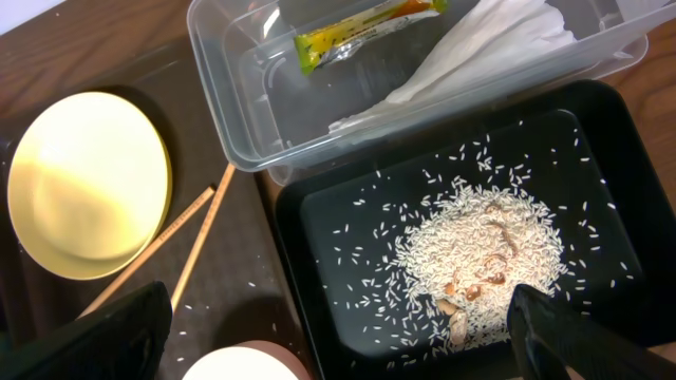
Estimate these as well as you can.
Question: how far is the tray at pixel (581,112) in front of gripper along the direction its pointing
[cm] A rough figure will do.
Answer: 21

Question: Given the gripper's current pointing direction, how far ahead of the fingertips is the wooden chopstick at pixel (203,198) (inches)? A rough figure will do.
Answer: 9

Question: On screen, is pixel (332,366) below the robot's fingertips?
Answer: yes

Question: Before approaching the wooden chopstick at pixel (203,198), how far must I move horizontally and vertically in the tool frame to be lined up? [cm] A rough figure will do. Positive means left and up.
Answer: (13, -8)

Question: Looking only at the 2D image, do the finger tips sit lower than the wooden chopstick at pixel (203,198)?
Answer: yes

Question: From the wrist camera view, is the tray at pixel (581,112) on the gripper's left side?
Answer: no

